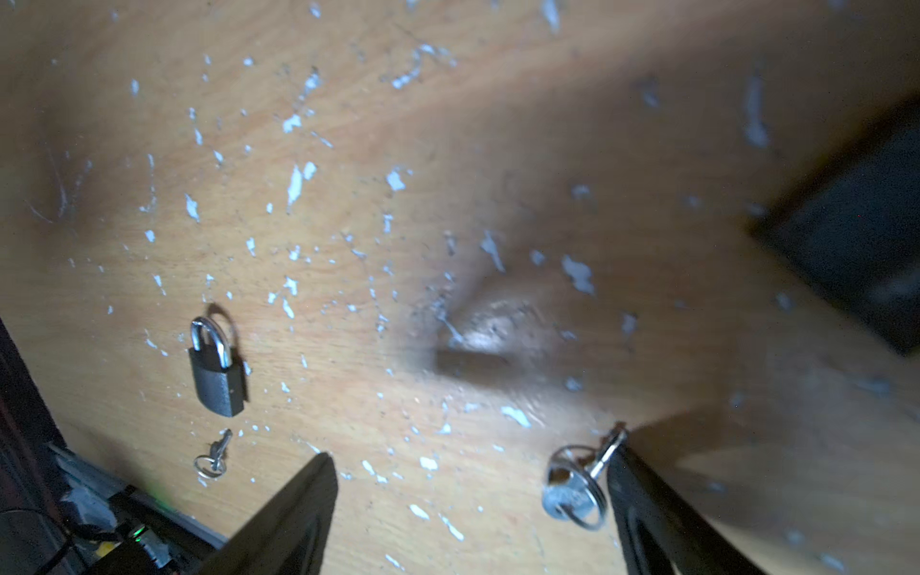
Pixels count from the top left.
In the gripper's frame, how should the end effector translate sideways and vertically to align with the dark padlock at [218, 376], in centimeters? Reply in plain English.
Aligning the claw with the dark padlock at [218, 376] in the gripper frame takes 12.7cm to the left and 2.6cm down.
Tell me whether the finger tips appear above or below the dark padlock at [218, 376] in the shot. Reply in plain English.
In the shot, the finger tips are below the dark padlock at [218, 376].
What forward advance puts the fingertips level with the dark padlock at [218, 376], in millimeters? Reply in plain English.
The approach-axis offset between the TCP and the dark padlock at [218, 376] is 66mm.
